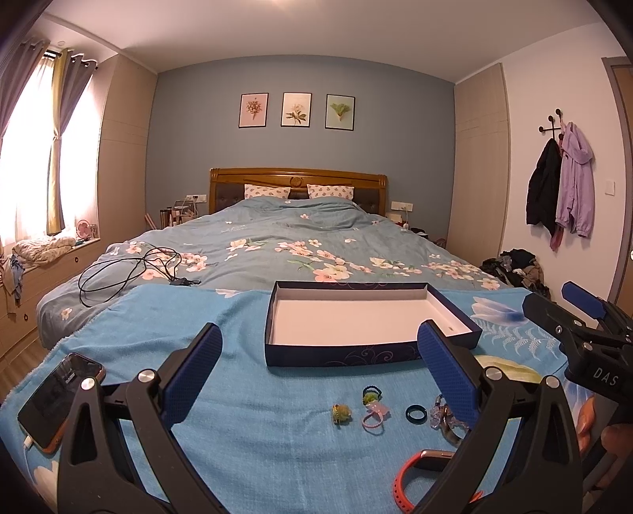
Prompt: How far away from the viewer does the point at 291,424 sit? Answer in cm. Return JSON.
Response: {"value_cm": 17.8}

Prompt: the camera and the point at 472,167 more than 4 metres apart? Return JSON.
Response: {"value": false}

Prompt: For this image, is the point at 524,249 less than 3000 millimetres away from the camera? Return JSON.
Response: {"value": true}

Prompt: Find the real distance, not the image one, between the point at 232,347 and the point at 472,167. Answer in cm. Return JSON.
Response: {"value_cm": 266.8}

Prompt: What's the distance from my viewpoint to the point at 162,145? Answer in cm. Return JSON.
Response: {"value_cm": 215.9}

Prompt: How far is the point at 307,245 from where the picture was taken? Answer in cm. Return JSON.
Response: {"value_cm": 101.8}

